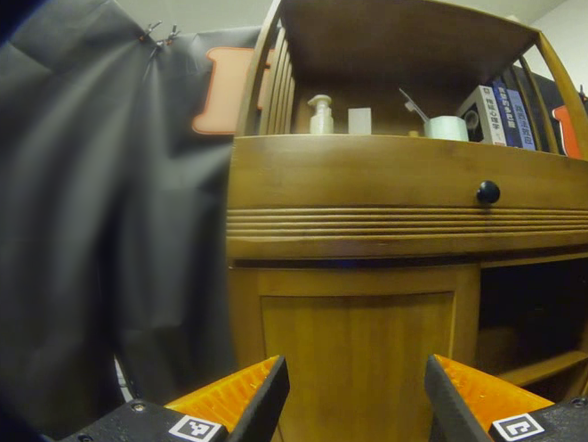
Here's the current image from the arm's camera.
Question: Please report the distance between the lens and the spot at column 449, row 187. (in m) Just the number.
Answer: 0.264

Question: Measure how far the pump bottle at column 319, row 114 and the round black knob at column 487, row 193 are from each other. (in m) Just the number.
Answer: 0.389

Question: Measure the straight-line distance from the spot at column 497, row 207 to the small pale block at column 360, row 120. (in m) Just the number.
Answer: 0.394

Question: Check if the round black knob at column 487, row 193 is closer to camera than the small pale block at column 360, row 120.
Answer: yes

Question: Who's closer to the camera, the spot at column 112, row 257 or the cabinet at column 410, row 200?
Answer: cabinet at column 410, row 200

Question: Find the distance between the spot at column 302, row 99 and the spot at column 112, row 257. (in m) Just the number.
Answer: 0.646

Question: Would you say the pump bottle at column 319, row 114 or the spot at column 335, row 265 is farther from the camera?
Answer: pump bottle at column 319, row 114

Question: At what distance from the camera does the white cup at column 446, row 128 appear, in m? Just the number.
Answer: 0.402

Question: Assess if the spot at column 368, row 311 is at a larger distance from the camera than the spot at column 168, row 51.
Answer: no

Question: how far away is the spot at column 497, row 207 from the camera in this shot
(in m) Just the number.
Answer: 0.256

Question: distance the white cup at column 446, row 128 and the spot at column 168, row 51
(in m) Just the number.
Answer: 0.899

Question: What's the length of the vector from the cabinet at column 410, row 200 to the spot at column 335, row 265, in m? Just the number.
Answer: 0.107

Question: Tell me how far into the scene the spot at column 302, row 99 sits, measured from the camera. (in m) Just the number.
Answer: 0.649

